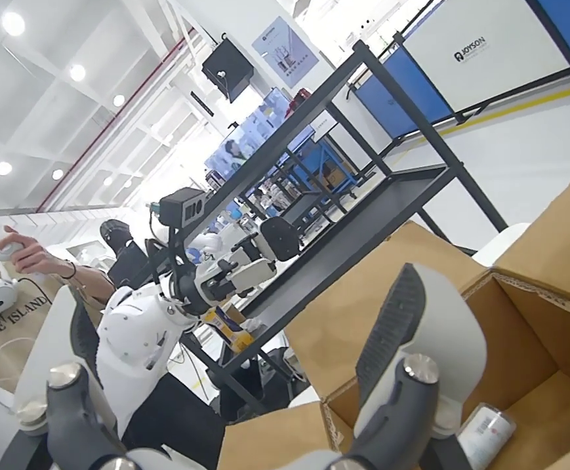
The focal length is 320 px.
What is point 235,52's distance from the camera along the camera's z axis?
146.91 inches

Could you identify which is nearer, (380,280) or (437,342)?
(437,342)

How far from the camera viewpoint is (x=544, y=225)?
0.32 meters

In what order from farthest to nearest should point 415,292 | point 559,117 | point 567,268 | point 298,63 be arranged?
point 298,63, point 559,117, point 567,268, point 415,292

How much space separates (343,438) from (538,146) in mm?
2352

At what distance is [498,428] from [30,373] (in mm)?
412

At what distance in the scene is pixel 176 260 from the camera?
0.39 meters

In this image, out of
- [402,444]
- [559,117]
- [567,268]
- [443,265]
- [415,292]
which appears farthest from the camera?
[559,117]

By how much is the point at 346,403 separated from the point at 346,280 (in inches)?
5.57

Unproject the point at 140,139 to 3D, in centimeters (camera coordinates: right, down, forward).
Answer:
(-259.0, -164.2, 544.5)

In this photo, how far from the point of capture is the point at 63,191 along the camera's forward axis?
5084 millimetres

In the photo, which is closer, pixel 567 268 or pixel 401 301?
pixel 401 301

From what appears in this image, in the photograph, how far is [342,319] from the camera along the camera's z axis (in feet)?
1.27

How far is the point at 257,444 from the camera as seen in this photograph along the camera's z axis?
12.99 inches

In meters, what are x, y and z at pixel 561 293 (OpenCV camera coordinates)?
(0.215, 0.047, 0.257)

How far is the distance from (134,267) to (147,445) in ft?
2.55

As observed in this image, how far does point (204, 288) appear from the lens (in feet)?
1.14

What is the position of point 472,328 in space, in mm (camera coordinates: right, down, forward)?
(47, 24, 83)

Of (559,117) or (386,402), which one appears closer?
(386,402)

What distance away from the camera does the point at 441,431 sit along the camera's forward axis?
76 mm

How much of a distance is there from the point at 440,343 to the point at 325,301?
0.34 m

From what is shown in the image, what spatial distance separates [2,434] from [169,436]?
21.94 inches

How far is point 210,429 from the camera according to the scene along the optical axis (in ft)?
2.93
